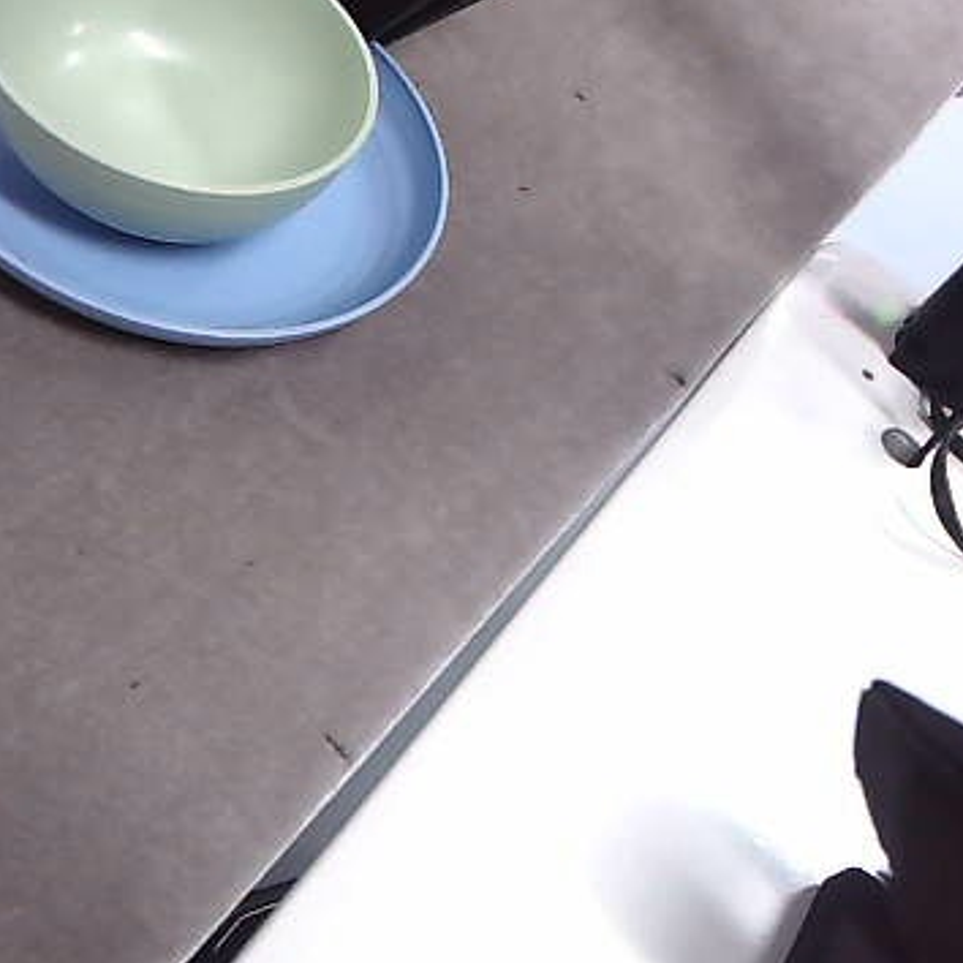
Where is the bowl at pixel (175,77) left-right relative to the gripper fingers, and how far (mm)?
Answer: 88mm to the left, approximately.
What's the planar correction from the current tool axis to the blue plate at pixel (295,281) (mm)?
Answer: It's 41mm to the left and 37mm down in the gripper's frame.
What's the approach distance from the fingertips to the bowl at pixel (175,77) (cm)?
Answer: That'd be 38.2cm.
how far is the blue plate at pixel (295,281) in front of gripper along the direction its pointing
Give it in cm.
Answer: Close to 33.3cm.
